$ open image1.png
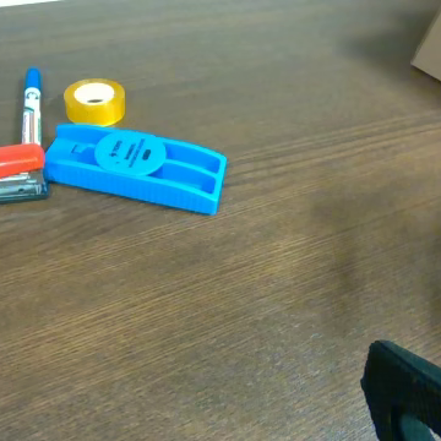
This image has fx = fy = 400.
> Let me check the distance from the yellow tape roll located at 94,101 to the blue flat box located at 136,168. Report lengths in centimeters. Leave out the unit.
10.5
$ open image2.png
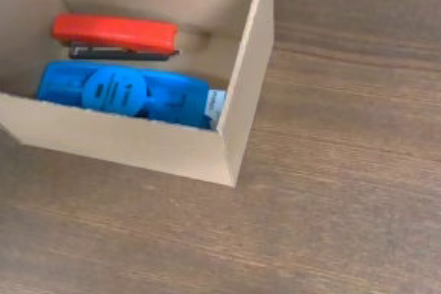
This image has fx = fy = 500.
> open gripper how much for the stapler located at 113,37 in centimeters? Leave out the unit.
3.3
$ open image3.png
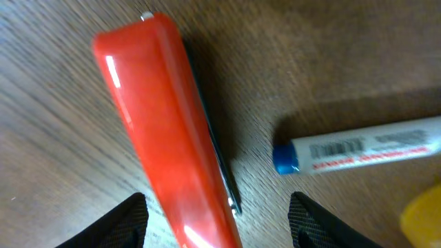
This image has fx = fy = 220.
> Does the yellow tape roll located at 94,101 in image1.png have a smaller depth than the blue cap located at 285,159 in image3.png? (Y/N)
N.
